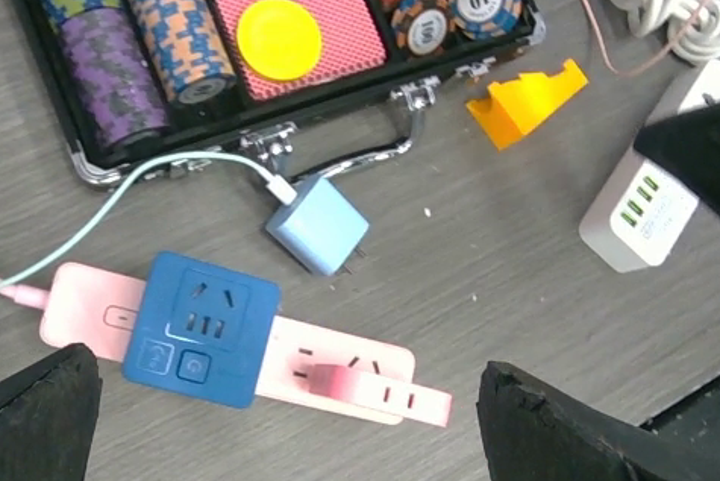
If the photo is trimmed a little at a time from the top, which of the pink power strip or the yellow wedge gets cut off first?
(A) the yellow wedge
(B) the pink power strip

(A) the yellow wedge

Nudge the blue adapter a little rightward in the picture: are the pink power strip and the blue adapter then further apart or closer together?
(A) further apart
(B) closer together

(B) closer together

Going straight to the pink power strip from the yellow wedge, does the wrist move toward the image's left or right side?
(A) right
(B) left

(B) left

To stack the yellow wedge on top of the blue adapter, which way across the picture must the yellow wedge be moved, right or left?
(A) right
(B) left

(B) left

